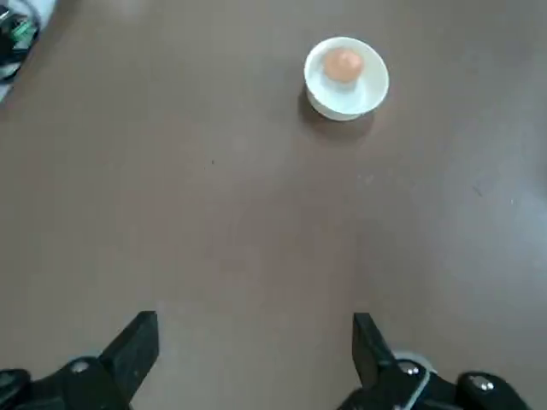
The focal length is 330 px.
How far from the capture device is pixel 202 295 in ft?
1.420

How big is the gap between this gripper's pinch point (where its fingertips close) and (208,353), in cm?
30.7

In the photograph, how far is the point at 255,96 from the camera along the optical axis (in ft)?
1.599

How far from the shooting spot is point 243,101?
48.4 centimetres

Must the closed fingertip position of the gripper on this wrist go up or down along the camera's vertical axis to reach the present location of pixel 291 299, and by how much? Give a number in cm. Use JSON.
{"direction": "down", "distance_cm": 7.0}

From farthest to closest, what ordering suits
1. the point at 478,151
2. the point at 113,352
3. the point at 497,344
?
the point at 478,151, the point at 497,344, the point at 113,352

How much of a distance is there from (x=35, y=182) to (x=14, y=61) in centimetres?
16.6

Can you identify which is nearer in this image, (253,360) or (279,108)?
(253,360)

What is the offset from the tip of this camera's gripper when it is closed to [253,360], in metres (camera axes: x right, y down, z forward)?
(-0.020, 0.144, 0.271)

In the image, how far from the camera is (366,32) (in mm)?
527

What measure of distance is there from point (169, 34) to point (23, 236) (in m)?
0.345

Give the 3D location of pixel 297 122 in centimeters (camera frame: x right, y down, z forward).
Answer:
(3.4, -12.8, 48.8)

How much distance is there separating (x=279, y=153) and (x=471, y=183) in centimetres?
29.7

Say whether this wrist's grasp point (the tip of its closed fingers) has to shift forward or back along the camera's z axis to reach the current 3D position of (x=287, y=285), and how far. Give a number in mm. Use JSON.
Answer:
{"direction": "forward", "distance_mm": 291}

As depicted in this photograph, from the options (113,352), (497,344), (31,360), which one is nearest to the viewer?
(113,352)

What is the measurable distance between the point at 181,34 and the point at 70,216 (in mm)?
305

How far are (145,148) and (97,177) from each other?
7.5cm

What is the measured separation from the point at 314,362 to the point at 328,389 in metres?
0.039

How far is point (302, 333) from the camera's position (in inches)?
17.28

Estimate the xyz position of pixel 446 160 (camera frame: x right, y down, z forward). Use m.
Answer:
(0.263, -0.076, 0.505)

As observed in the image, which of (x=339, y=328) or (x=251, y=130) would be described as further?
(x=251, y=130)

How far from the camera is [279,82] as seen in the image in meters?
0.496

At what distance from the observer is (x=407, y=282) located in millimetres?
466

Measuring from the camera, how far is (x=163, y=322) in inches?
16.62

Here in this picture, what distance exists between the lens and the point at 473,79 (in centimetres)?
53.5

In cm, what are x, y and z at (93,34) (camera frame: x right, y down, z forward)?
(-26.3, -25.4, 47.6)
